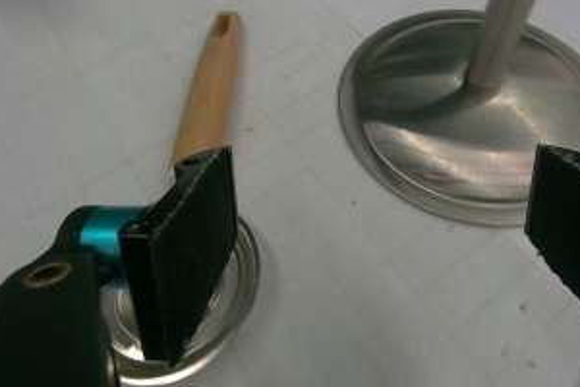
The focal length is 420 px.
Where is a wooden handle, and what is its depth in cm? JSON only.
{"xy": [200, 136], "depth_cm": 19.7}
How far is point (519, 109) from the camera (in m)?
0.213
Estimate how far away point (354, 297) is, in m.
0.170
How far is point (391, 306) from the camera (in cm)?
16.8
